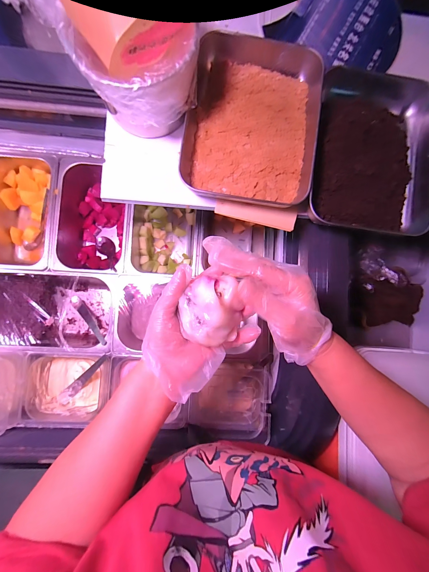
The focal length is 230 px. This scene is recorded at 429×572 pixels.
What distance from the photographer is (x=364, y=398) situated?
0.25m

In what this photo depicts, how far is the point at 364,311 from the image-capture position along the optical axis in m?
0.58

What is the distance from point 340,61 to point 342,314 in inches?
17.10

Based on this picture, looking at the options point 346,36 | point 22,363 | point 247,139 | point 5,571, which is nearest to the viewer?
point 5,571

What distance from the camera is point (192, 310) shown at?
25.2 centimetres

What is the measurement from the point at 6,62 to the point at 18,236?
342 millimetres

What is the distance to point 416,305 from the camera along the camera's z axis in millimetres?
593

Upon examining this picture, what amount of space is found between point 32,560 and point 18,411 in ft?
1.25

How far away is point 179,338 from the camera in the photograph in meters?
0.28

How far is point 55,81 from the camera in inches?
18.21

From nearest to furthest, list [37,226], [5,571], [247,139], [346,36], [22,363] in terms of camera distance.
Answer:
1. [5,571]
2. [247,139]
3. [346,36]
4. [22,363]
5. [37,226]

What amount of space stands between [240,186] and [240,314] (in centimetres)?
21.4

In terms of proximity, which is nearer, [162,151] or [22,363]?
[162,151]

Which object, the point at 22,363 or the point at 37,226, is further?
the point at 37,226

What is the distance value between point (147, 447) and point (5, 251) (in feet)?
1.98

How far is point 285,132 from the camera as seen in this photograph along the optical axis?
370 millimetres

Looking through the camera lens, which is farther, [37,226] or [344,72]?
[37,226]

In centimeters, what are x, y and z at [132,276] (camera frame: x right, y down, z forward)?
(-18.7, -2.2, 53.5)

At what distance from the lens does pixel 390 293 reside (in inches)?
22.60

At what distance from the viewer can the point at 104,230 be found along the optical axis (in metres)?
0.63

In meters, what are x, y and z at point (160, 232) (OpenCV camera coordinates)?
(-0.138, -0.137, 0.599)

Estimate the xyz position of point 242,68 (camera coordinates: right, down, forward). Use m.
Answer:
(0.045, -0.356, 0.384)

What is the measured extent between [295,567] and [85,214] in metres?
0.70
